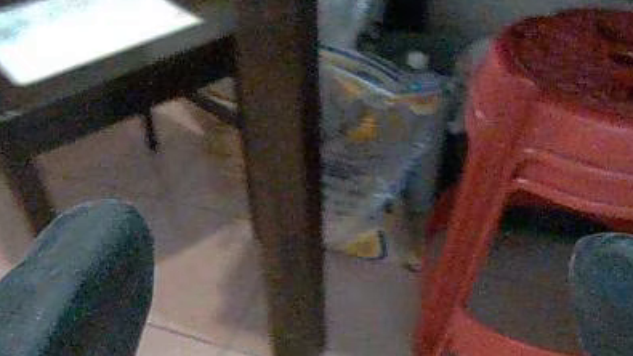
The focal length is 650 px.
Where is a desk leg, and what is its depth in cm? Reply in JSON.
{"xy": [278, 84], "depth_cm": 64.1}
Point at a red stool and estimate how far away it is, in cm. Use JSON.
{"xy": [619, 117], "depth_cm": 64.4}
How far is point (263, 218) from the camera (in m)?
0.790
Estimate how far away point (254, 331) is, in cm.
104.3
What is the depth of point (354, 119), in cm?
96.1
